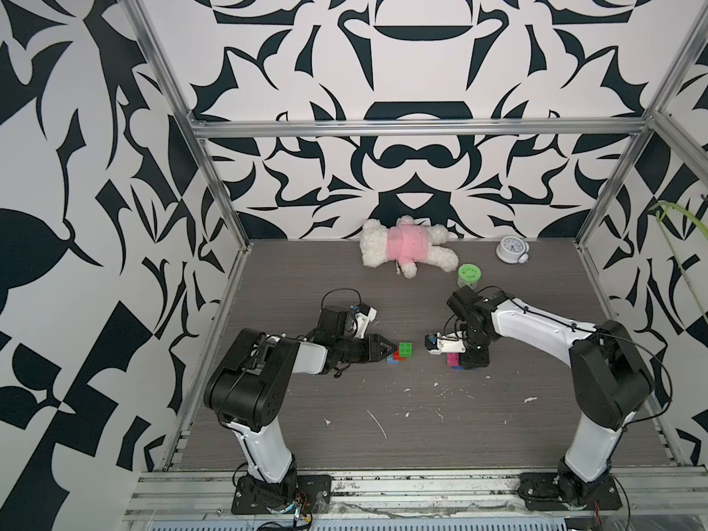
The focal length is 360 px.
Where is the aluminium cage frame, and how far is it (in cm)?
(676, 515), 73.5 cm
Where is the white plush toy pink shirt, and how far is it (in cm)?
(406, 244), 109.8 cm
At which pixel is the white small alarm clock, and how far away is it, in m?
(513, 249), 1.160 m
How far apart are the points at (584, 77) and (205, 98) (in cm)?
94.0
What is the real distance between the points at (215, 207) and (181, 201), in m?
0.172
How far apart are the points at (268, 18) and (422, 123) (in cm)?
41.8
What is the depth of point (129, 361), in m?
0.756
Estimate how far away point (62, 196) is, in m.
0.599
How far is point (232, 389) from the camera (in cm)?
46.1
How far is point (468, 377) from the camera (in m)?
0.926
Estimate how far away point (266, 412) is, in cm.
49.4
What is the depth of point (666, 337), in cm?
90.2
